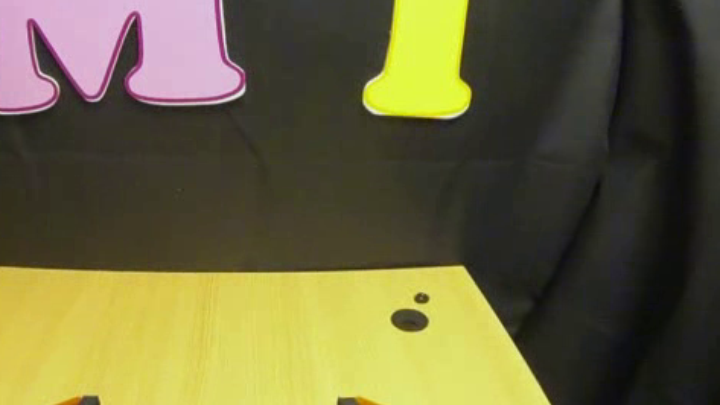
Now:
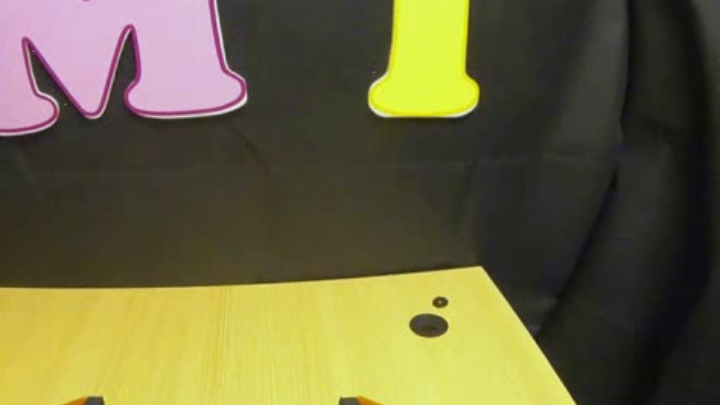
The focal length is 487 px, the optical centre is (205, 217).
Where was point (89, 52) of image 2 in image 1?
[92, 37]
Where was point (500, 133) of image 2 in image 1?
[489, 136]
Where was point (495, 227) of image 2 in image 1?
[479, 228]
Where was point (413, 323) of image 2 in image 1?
[394, 318]
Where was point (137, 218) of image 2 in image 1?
[129, 203]
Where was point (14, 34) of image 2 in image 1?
[20, 15]
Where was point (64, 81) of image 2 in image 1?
[67, 64]
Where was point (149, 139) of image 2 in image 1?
[147, 125]
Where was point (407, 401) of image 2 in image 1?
[386, 392]
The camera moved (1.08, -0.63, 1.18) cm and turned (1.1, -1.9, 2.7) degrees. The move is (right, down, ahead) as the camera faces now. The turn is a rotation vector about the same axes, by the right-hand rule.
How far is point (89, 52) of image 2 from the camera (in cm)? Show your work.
Match in image 1: (92, 37)
Lens distortion: too large to triangulate
Depth by eye ≈ 57.0 cm
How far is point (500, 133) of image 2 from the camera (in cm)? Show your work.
Match in image 1: (489, 136)
Lens distortion: too large to triangulate
Depth by eye ≈ 60.2 cm
